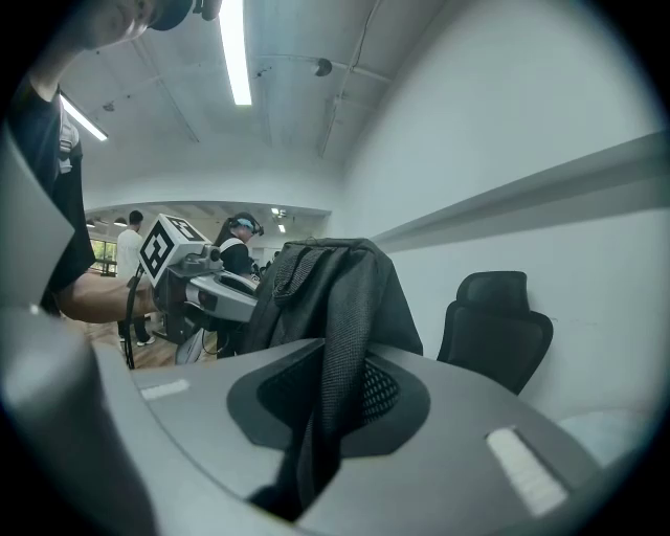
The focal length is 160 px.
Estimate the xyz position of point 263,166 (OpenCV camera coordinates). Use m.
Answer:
(-1.226, -1.660, 2.279)

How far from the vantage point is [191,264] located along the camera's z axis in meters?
0.15

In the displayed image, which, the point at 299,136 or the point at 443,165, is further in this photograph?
the point at 299,136

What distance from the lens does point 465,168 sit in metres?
0.54

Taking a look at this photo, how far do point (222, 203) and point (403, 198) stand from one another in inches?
106.39

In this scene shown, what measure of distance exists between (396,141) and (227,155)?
2667 mm

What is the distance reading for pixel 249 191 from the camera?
2.24 m

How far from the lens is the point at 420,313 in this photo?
3.468ft

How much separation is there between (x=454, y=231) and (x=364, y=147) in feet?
5.59

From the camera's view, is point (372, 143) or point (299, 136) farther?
point (299, 136)

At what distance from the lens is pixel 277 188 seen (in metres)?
2.39

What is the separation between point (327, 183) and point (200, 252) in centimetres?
285.6

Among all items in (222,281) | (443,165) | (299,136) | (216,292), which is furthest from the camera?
(299,136)

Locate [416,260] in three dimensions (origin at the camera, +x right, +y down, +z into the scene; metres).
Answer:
(0.622, -0.040, 1.152)

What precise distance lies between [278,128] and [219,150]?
3.681 feet

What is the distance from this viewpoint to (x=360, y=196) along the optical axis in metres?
1.88

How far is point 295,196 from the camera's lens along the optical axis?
2.49 metres

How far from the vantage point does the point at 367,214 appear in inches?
65.00

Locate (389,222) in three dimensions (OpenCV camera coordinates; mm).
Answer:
(440, -350, 1229)

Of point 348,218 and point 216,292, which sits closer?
point 216,292

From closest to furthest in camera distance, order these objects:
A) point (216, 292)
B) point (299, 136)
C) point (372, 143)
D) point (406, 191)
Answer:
point (216, 292)
point (406, 191)
point (372, 143)
point (299, 136)

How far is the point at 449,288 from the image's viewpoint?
0.84 metres

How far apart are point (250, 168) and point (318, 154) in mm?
1232
